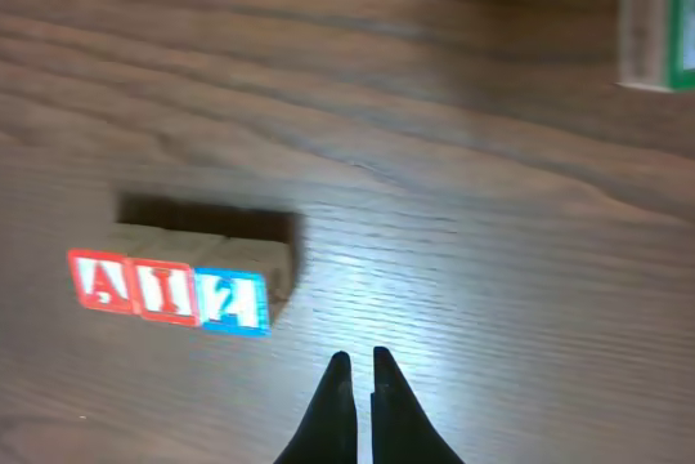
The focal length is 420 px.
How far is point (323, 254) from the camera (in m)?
0.184
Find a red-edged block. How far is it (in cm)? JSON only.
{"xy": [164, 277], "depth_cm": 17.0}
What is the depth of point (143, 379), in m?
0.240
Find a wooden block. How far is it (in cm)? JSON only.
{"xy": [243, 279], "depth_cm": 16.1}
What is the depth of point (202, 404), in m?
0.237
